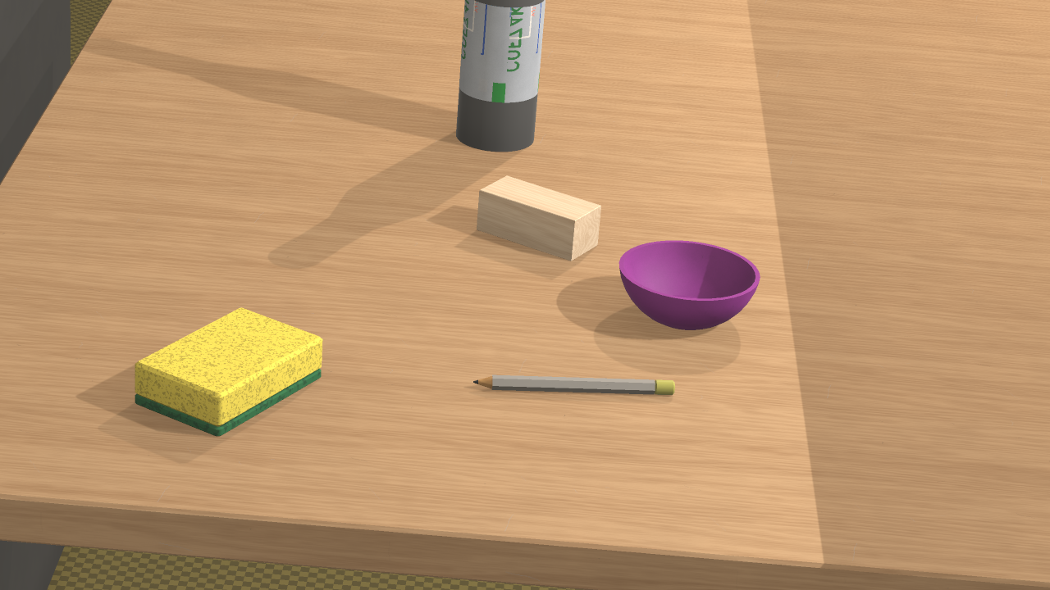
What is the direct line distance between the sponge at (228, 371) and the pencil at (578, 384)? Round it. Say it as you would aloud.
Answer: Twenty-two centimetres
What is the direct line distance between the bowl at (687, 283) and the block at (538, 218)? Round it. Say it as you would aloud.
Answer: Twelve centimetres
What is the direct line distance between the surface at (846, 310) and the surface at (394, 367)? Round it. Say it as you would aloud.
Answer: Thirty-two centimetres
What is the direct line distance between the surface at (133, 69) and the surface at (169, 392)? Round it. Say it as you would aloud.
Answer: Fifty-eight centimetres
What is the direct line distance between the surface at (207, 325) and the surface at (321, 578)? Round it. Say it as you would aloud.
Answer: One hundred sixteen centimetres
